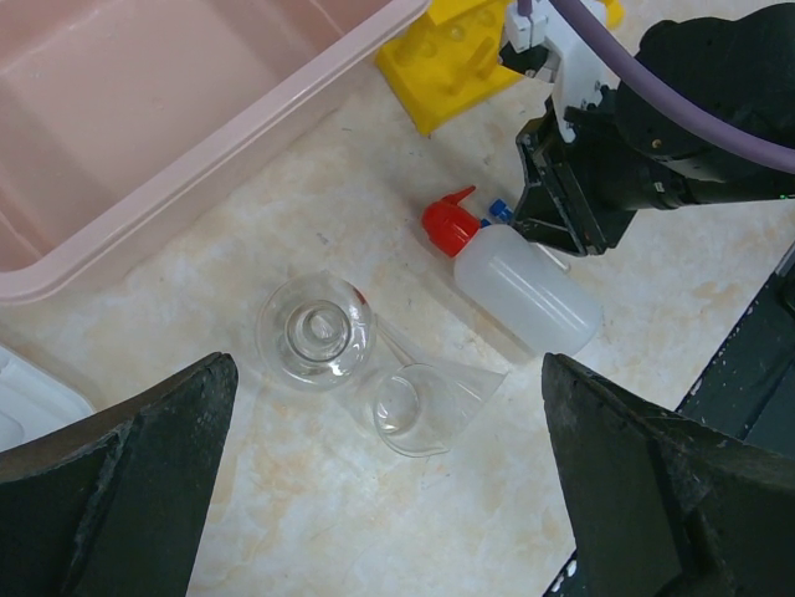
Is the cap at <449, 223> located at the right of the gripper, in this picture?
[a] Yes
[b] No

a

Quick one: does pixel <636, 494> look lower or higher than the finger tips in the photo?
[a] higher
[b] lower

b

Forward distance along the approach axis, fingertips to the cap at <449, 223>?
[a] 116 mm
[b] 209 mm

b

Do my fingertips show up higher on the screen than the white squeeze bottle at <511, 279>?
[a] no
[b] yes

a

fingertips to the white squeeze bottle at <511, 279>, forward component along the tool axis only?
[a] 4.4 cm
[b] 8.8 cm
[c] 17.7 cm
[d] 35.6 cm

c

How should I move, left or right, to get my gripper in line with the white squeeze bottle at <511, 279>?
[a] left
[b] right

b

